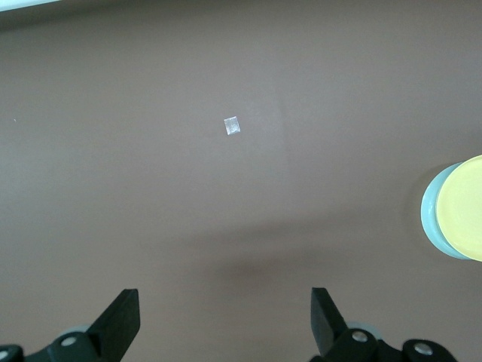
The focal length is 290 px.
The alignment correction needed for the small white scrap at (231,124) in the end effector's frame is 1.2 cm left and 14.0 cm up.
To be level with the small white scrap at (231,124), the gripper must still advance 38.8 cm.
